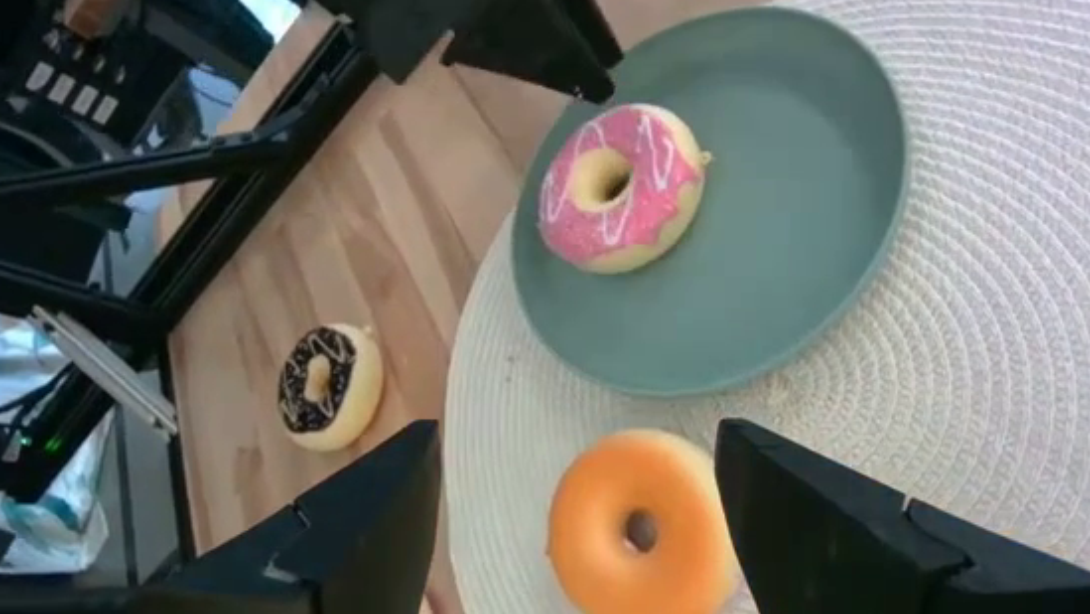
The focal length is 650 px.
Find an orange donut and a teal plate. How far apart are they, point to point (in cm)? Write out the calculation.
Orange donut: at (644, 531), depth ≈ 25.6 cm
Teal plate: at (793, 227), depth ≈ 27.1 cm
Gap across the image ≈ 13.9 cm
Depth gap = 27.1 - 25.6 = 1.5 cm
Straight-line distance = √(gap across the image² + depth gap²) = √(13.9² + 1.5²) = 14.0 cm
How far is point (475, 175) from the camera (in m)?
0.405
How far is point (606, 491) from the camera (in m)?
0.262
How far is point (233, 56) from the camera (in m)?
1.408
